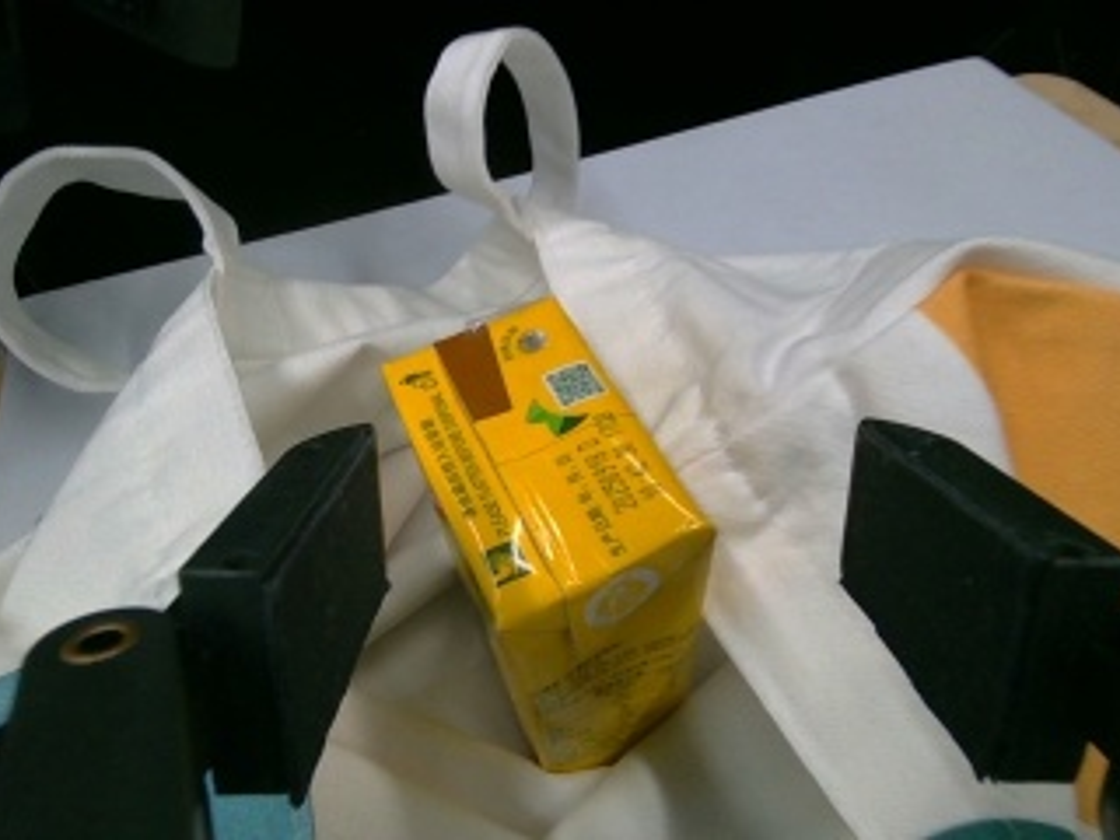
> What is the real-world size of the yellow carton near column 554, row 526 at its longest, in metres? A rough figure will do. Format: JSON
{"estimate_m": 0.10}
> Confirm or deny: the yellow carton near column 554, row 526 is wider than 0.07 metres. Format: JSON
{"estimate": false}
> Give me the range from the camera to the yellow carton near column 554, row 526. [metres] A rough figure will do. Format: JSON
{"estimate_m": 0.13}
